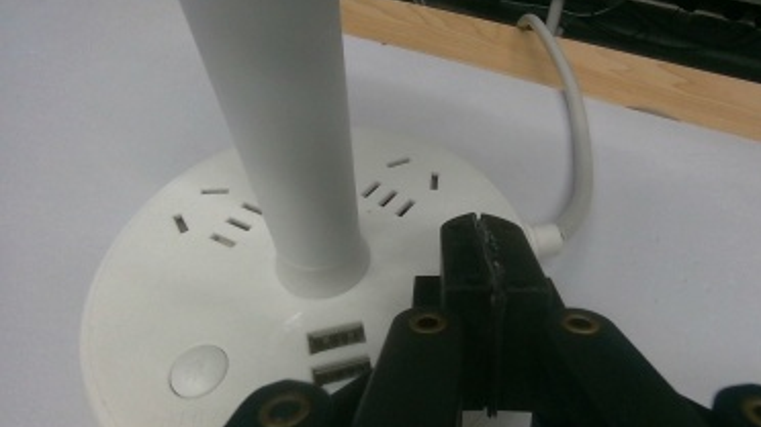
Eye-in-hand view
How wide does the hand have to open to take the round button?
roughly 0.5 inches

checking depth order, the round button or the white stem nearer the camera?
The closer one is the white stem.

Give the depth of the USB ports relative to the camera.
About 4.1 inches.

